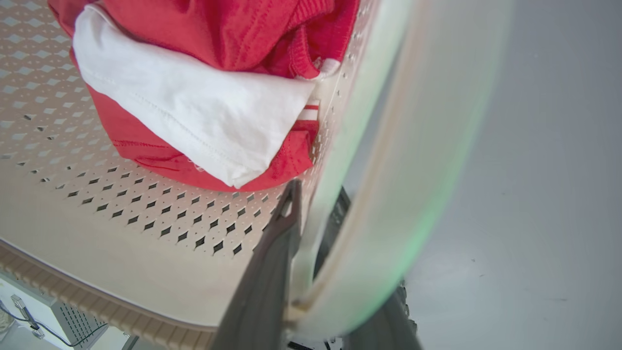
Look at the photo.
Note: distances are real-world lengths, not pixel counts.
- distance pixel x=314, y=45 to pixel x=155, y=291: 23.8 centimetres
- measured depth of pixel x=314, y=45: 21.9 centimetres
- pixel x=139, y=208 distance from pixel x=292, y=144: 15.7 centimetres
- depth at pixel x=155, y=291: 17.0 centimetres
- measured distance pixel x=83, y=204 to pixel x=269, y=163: 17.3 centimetres
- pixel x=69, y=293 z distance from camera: 15.6 centimetres
